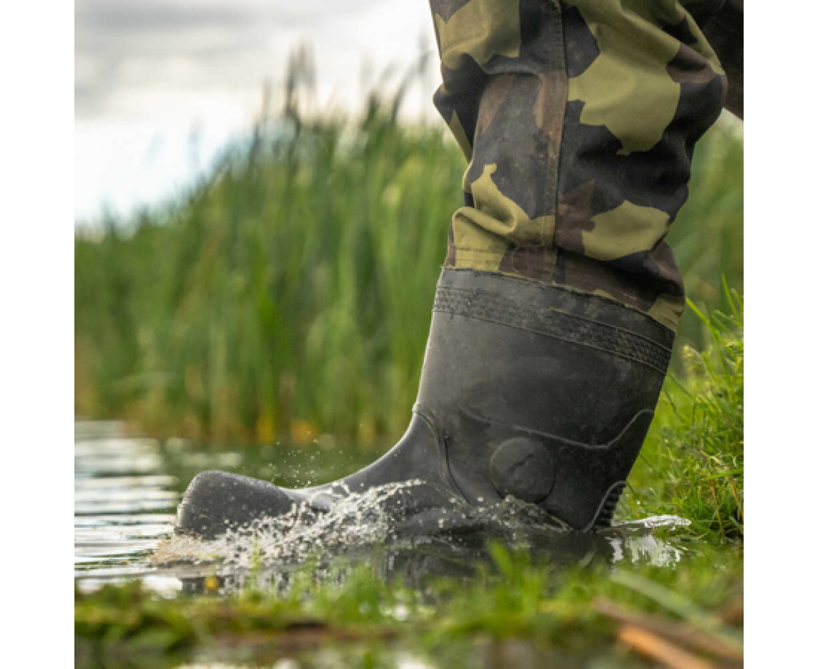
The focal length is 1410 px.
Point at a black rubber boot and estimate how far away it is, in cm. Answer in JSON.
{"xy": [497, 412], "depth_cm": 97.6}
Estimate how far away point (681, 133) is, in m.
0.97
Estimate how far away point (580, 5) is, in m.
0.94
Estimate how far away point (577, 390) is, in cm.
96.9
